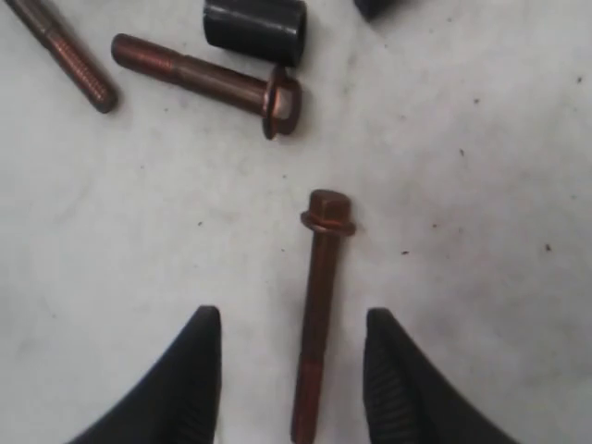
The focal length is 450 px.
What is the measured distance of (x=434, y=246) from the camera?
0.486 ft

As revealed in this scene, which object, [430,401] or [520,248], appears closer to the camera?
[430,401]

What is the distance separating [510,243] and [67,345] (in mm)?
163

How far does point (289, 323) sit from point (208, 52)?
0.317 ft

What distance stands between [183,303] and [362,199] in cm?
7.5

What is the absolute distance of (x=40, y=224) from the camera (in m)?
0.170

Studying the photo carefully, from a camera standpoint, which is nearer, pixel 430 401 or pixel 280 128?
pixel 430 401

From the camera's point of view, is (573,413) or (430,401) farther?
(573,413)

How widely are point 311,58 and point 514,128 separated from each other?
0.212 ft

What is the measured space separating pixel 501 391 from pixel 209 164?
0.405 ft

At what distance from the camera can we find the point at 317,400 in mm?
158

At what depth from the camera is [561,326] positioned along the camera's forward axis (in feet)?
0.476

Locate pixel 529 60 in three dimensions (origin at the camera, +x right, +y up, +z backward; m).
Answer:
(0.065, 0.041, -0.132)

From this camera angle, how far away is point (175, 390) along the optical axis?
0.258 ft

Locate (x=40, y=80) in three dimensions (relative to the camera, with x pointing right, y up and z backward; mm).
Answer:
(-91, 43, -160)

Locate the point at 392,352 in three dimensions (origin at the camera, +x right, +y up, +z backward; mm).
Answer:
(18, -30, -91)

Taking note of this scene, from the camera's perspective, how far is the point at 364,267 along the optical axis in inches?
6.01

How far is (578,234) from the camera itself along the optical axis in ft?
0.456

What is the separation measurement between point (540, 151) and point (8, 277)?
190 mm

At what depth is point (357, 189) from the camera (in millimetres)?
149

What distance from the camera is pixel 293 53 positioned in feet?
0.449
